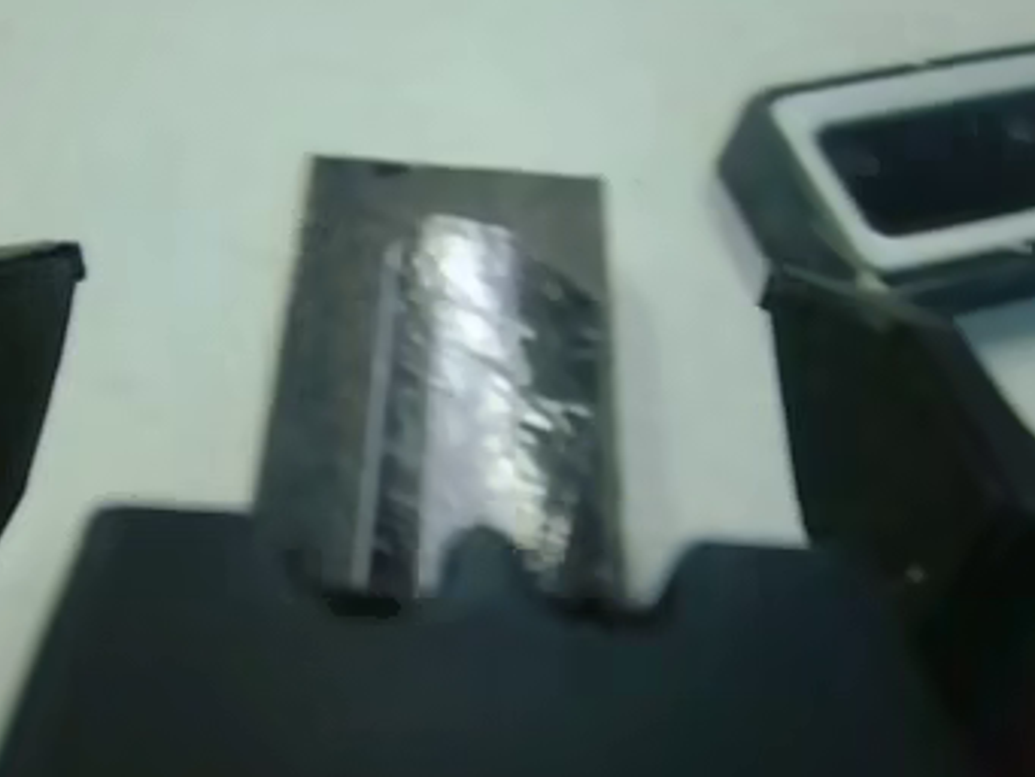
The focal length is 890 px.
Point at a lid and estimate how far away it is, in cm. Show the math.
Location: (441, 386)
Endpoints: (274, 384), (611, 369)
Size in the image = sqrt((611 - 274)^2 + (384 - 369)^2) = 337 px
Actual size ≈ 5.2 cm
Depth = focal length * actual size / size in the image = 890 * 5.2 / 337 = 13.7 cm
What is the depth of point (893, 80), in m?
0.182
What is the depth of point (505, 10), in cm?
21.6
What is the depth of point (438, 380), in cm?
13.5
